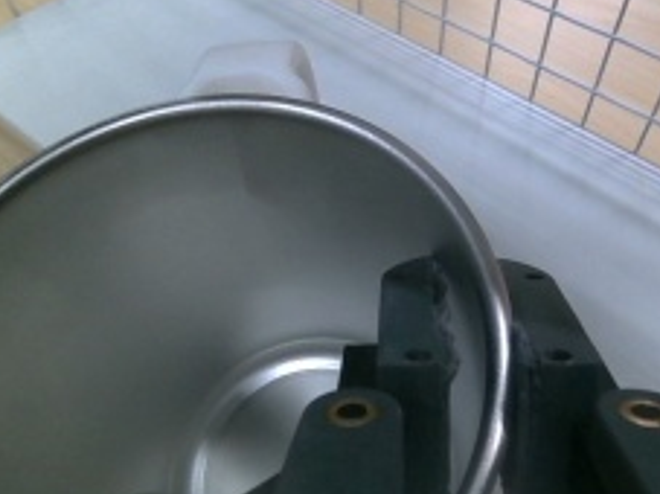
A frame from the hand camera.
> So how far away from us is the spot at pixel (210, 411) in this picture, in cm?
18.0 cm.
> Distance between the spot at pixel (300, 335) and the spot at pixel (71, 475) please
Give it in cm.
6.7 cm.
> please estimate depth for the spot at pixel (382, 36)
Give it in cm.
31.2 cm.
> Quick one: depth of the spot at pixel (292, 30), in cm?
31.9 cm.
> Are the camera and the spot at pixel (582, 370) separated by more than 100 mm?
No.
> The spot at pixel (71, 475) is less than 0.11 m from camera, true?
No.
